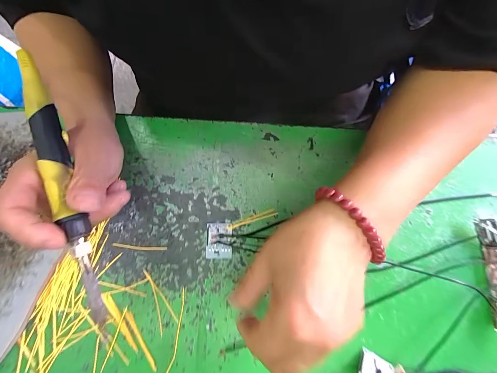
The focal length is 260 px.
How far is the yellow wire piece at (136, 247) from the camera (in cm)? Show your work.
Opposite edges: (112, 245), (166, 249)
True size ≈ 5.3 cm
Size in the image = √((166 − 112)² + (249 − 245)²) = 54 px
Depth = focal length × true size / size in the image = 260 × 5.3 / 54 = 25.5 cm
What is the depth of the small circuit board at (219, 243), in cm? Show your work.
Opposite edges: (218, 222), (218, 259)
True size ≈ 3.6 cm
Size in the image = 259 − 222 = 37 px
Depth = focal length × true size / size in the image = 260 × 3.6 / 37 = 25.3 cm
